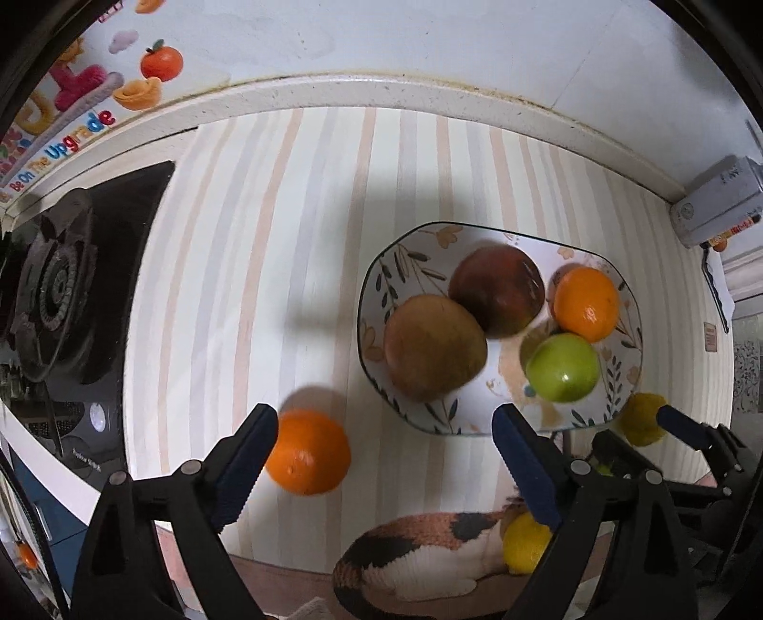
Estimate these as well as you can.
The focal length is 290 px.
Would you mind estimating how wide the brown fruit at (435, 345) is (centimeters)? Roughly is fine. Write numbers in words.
six centimetres
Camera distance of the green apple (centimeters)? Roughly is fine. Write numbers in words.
seventeen centimetres
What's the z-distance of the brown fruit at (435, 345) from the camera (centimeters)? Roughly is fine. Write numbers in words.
fifteen centimetres
